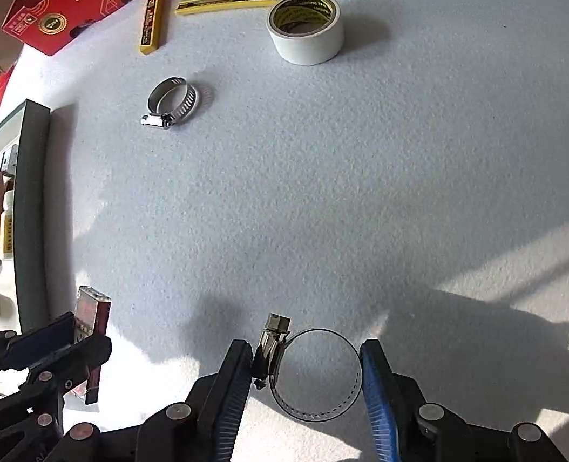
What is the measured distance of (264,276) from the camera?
186 mm

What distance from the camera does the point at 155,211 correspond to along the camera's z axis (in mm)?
209

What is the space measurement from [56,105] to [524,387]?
0.445 m

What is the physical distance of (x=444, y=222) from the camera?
0.165m

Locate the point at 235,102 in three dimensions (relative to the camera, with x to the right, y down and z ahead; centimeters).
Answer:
(-3.2, -8.3, 20.3)

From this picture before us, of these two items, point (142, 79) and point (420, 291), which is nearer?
point (420, 291)

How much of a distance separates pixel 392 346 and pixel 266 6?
24.3 cm

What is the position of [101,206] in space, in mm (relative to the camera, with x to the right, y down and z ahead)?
(-137, -20, 224)

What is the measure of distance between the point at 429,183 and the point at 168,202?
159 millimetres

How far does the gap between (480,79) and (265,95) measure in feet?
0.450

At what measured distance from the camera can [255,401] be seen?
0.587ft

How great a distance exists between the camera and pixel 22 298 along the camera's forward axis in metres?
0.202

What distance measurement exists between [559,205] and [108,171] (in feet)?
1.009

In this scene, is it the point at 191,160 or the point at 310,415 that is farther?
the point at 191,160

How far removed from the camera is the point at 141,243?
0.689 ft

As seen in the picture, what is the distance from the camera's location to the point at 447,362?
156 millimetres

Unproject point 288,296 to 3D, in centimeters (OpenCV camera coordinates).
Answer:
(0.2, 3.6, 18.1)

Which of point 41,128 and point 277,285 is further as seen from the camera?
point 41,128

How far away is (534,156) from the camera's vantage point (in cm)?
15.6

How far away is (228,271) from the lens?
19.1 centimetres

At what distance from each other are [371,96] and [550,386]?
0.685 feet
